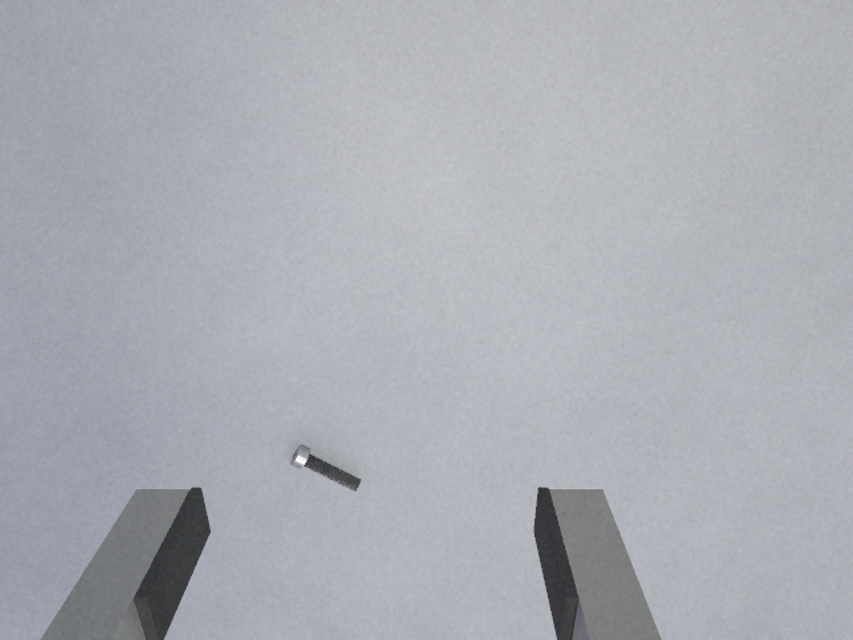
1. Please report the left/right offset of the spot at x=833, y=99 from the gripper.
Estimate: 11.7 cm to the right.
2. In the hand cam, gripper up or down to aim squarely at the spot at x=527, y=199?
Needs to go up.
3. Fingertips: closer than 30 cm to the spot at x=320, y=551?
yes
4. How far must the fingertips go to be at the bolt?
Looks like 9.9 cm.
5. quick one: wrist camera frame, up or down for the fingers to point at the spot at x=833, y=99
In the picture, up.
